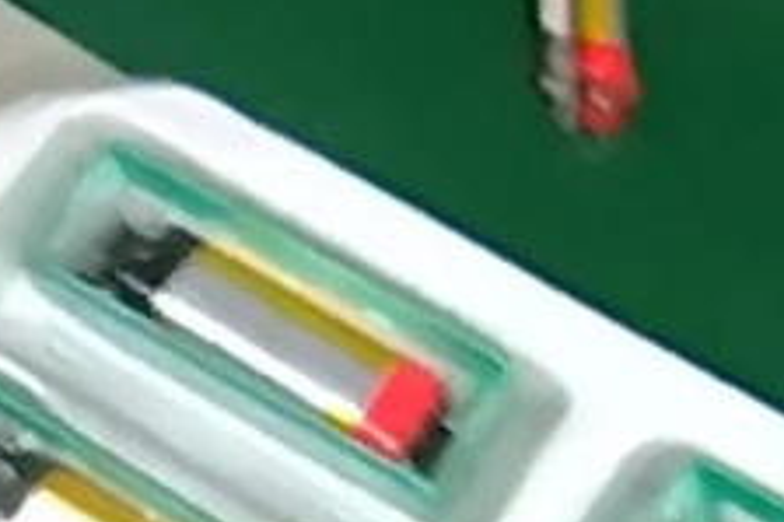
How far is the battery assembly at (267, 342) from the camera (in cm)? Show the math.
Opposite edges: (111, 232), (447, 433)
Real span ≈ 6.5 cm
Span in pixels = sqrt((447 - 111)^2 + (433 - 232)^2) = 392 px
Focal length ≈ 2250 px
Distance = focal length * real span / span in pixels = 2250 * 6.5 / 392 = 37.3 cm
